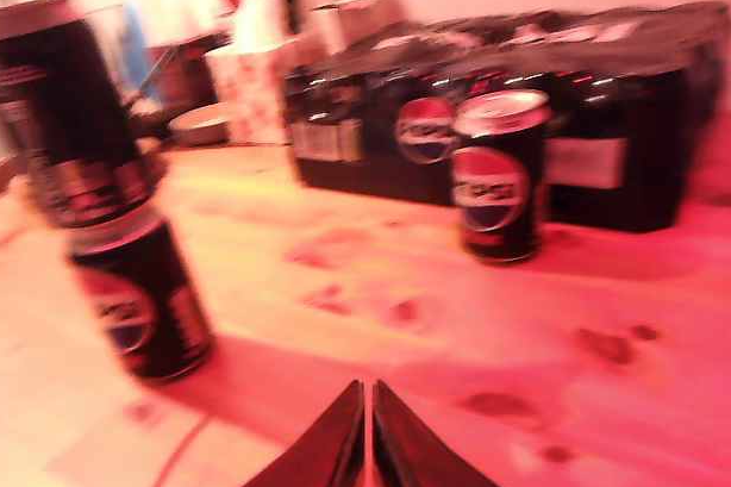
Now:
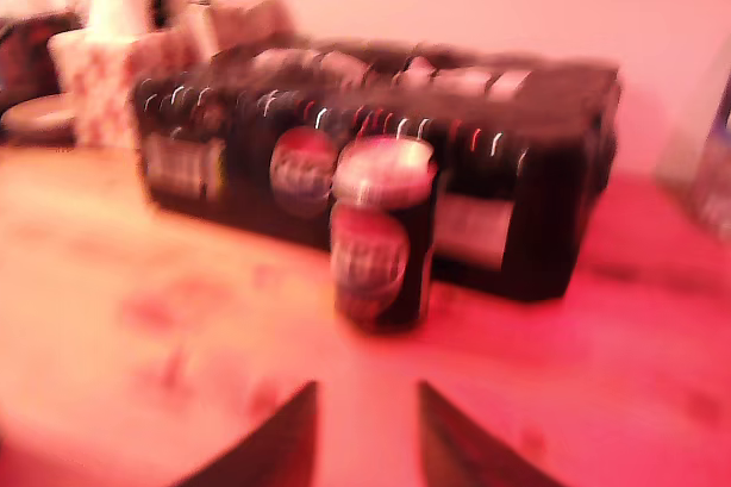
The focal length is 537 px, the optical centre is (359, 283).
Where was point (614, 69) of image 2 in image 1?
[721, 10]
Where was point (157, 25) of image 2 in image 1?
[292, 32]
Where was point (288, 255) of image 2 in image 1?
[415, 211]
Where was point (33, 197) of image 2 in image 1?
[204, 185]
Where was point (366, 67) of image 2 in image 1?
[477, 40]
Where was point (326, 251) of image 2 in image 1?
[447, 204]
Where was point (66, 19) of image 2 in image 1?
[212, 39]
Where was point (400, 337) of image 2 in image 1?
[519, 265]
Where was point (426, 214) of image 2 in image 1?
[538, 150]
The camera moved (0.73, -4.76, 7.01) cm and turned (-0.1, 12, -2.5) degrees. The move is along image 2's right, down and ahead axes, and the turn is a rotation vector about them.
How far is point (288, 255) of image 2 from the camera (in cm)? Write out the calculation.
Same point in image 1: (415, 211)
Lens distortion: small
Without the rotation = (415, 211) rotated by (0.1, -12, 2.5) degrees = (305, 210)
Shift in y = 210 - 255 = -45 px
Pixels from centre = 210 - 283 = -73 px
Depth = (focal length · move down - pixels from centre · move ahead) / shift = (537 · (-4.76) - (-73) · 7.01) / (-45) = (-2556.12 - (-511.73)) / (-45) = -2044.39 / (-45) = 45.4 cm
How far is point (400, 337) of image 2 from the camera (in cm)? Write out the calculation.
Same point in image 1: (519, 265)
Lens distortion: small
Without the rotation = (519, 265) rotated by (0.1, -12, 2.5) degrees = (403, 269)
Shift in y = 269 - 337 = -68 px
Pixels from centre = 269 - 283 = -14 px
Depth = (focal length · move down - pixels from centre · move ahead) / shift = (537 · (-4.76) - (-14) · 7.01) / (-68) = (-2556.12 - (-98.14)) / (-68) = -2457.98 / (-68) = 36.1 cm
